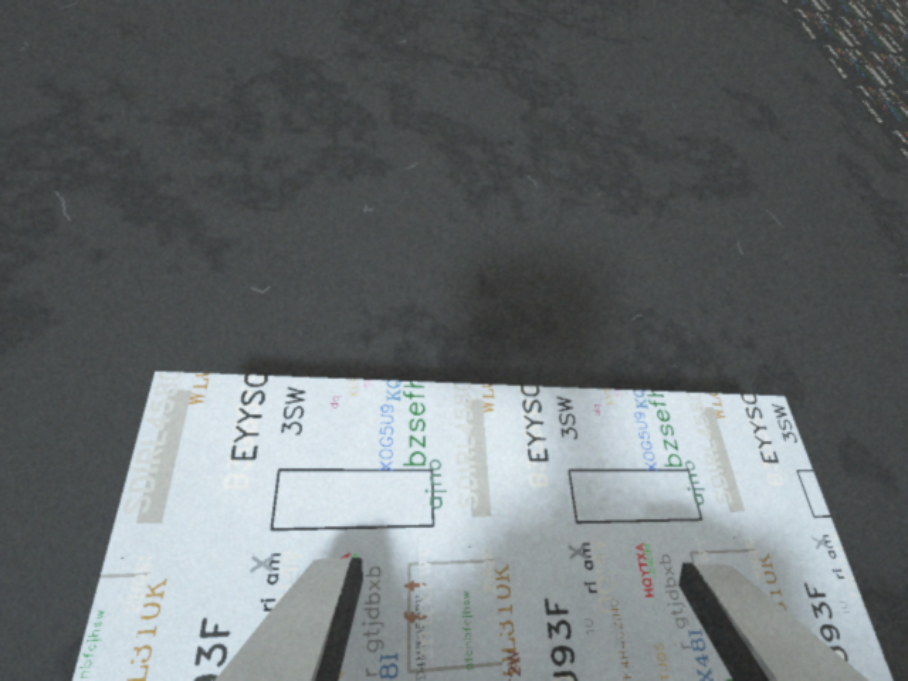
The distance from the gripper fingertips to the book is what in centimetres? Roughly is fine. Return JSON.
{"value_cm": 2}
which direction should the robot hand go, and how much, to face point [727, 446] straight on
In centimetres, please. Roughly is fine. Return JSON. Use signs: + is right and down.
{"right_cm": 6, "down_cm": 0}
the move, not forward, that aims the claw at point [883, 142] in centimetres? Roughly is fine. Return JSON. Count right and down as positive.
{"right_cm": 25, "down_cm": -10}
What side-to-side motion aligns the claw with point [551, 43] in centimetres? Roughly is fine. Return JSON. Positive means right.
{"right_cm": 4}
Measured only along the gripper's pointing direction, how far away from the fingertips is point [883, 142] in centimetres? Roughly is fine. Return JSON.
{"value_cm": 24}
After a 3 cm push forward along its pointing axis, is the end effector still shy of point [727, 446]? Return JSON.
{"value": true}
